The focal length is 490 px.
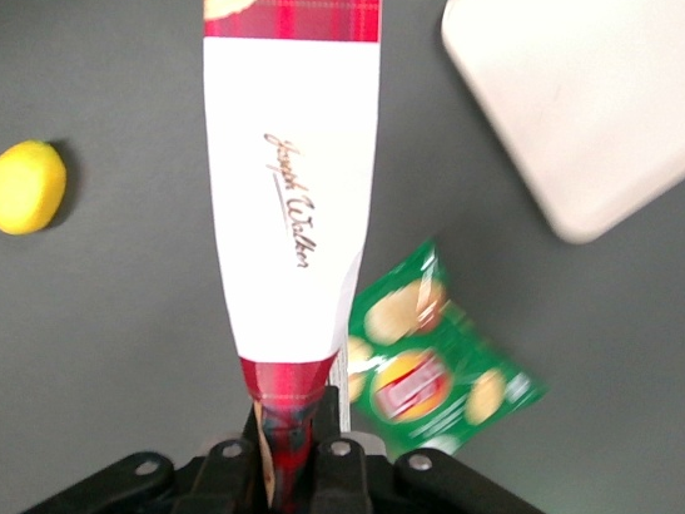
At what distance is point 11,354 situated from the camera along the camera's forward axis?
45.2 cm

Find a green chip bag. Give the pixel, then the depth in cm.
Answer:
(431, 366), 44.6 cm

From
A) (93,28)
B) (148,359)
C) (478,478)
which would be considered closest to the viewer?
(478,478)

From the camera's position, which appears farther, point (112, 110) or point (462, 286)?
point (462, 286)

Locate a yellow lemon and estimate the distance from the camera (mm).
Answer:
(21, 187), 387 mm

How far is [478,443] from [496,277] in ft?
0.576

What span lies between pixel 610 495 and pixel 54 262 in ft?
2.034

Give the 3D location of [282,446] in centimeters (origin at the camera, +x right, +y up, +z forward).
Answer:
(-1.5, -4.6, 11.8)

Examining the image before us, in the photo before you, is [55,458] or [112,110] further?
[55,458]

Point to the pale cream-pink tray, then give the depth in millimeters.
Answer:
(601, 78), 439 millimeters

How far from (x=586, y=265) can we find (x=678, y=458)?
9.73 inches

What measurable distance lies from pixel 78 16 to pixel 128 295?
24.6 centimetres

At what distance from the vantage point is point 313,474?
110 mm

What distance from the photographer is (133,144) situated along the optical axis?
16.72 inches

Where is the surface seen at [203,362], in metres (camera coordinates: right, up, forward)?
(-0.136, -0.103, 0.472)

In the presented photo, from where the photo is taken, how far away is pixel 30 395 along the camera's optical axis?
46.1 centimetres

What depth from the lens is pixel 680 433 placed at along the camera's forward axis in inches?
20.80

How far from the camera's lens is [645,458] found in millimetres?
532

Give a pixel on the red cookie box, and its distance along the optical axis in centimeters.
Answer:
[289, 192], 10.9 centimeters

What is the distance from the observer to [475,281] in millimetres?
476

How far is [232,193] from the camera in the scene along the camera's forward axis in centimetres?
10.7
